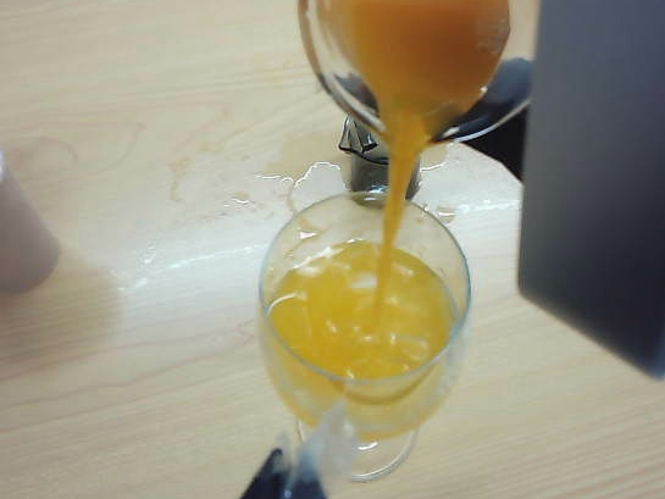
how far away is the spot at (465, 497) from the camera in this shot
317mm
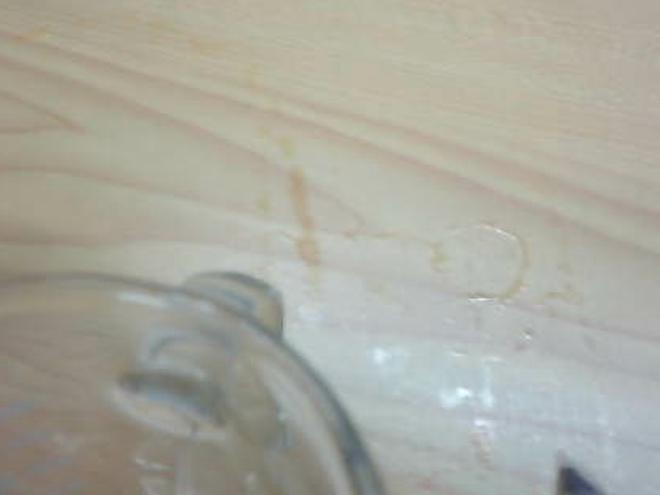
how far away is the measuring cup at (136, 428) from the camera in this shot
143mm
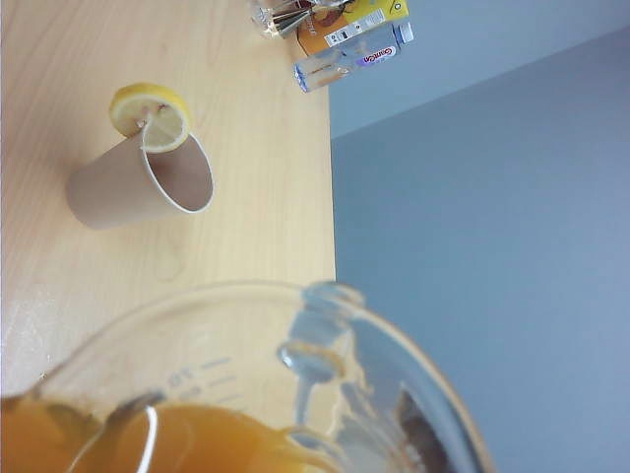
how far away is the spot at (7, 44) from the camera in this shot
338mm
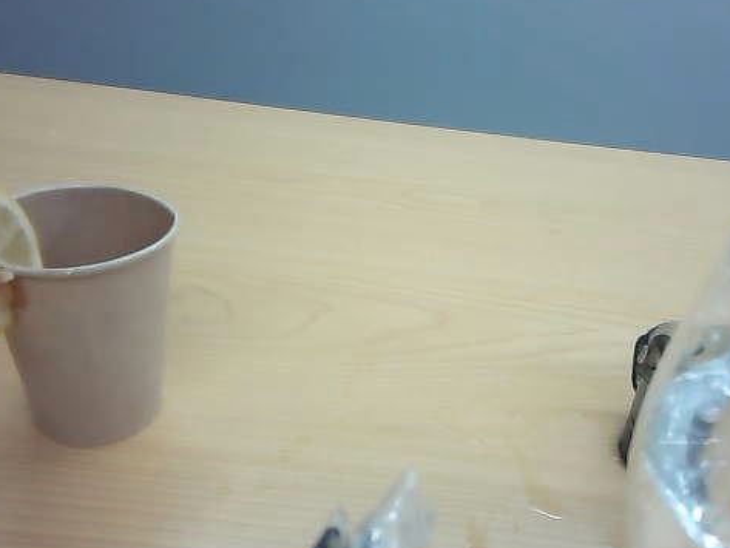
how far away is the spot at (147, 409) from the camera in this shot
318mm
